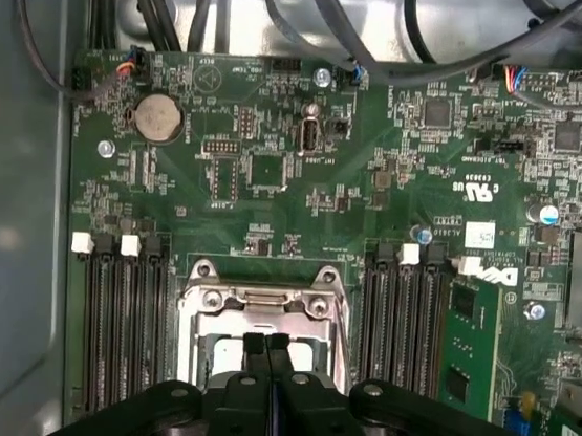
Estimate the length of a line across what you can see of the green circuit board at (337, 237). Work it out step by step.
Real size ≈ 20.7 cm
Edge pixels: (93, 236), (570, 239)
Size in the image = √((570 - 93)² + (239 - 236)²) = 477 px
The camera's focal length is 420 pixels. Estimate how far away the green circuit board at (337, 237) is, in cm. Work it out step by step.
Distance = focal length · real size / size in the image = 420 · 20.7 / 477 = 18.2 cm
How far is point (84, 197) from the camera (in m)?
0.19
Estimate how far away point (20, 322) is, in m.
0.16
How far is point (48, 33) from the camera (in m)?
0.17
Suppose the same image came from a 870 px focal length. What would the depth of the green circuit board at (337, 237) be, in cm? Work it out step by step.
Distance = focal length · real size / size in the image = 870 · 20.7 / 477 = 37.8 cm
